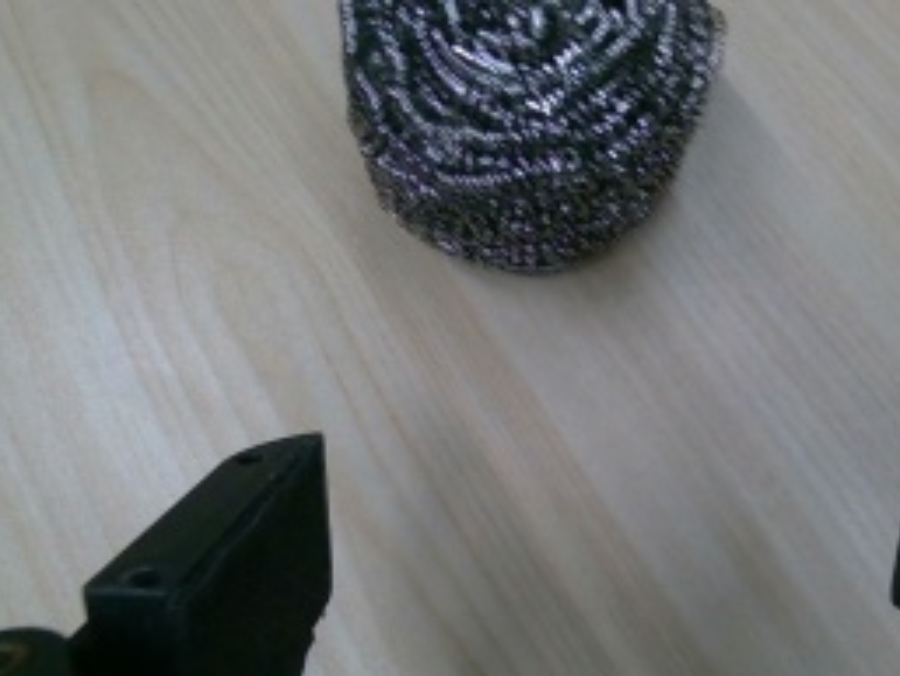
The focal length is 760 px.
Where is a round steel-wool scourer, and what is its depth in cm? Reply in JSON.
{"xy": [527, 99], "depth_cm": 10.4}
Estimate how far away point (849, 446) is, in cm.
13.4
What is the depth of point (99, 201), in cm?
14.6
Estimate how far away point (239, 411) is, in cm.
13.8
